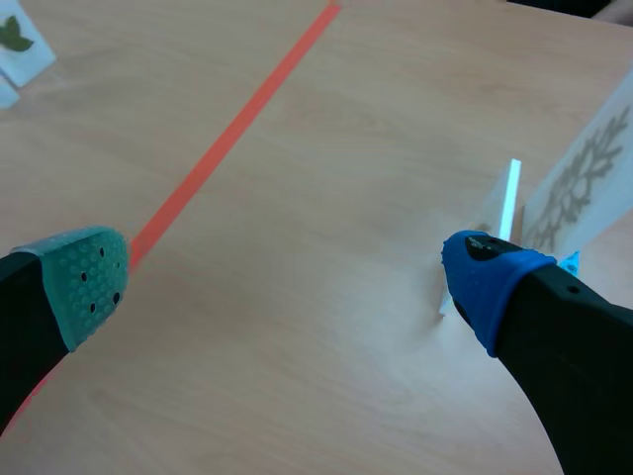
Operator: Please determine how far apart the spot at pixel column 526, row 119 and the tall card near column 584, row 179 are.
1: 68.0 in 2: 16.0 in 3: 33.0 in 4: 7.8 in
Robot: 4
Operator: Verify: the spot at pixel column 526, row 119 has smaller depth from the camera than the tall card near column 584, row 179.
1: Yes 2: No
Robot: 2
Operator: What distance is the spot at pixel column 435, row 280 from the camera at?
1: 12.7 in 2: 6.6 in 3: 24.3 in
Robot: 1
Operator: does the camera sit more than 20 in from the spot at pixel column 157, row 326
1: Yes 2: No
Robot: 2
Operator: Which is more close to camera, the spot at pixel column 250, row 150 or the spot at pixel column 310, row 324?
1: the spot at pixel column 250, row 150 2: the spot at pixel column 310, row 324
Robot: 2
